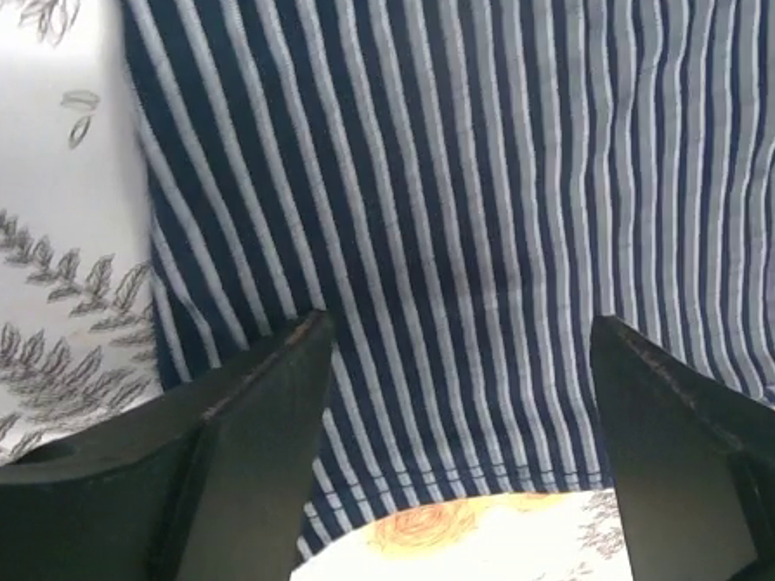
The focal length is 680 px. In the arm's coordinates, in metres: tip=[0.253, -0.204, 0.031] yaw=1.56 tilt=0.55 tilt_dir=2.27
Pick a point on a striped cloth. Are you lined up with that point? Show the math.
Striped cloth: pixel (484, 85)
Where the gripper would land: (438, 302)
Gap right in the picture ≈ 0.009 m
Gap up in the picture ≈ 0.050 m
Picture right, in the arm's axes = (cos(yaw), sin(yaw)) = (cos(1.56), sin(1.56)) = (0.011, 1.000)
Picture up, in the arm's axes = (-sin(yaw), cos(yaw)) = (-1.000, 0.011)
Move = gap right × picture right + gap up × picture up = 0.009 × (0.011, 1.000) + 0.050 × (-1.000, 0.011) = (-0.050, 0.010) m
New position = tip + move = (0.253, -0.204) + (-0.050, 0.010) = (0.203, -0.194) m
Distance to move = √((-0.050)² + 0.010²) = 0.051 m
Lined up (within 0.02 m)? 0.051 ≥ 0.02, so no
